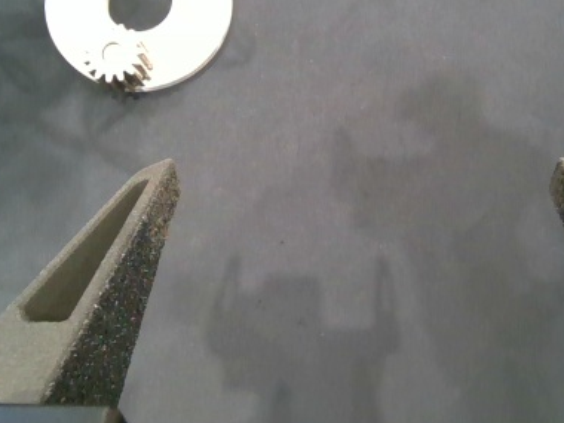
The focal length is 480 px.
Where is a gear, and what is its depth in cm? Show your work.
Position in the image: (116, 61)
Endpoints: (101, 41), (142, 87)
Apparent span = √((142 - 101)² + (87 - 41)²) = 62 px
Real span ≈ 4.4 cm
Distance from the camera = focal length · real span / apparent span = 480 · 4.4 / 62 = 34.1 cm
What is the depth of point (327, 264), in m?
0.349
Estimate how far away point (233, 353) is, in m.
0.338
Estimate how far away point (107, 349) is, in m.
0.083
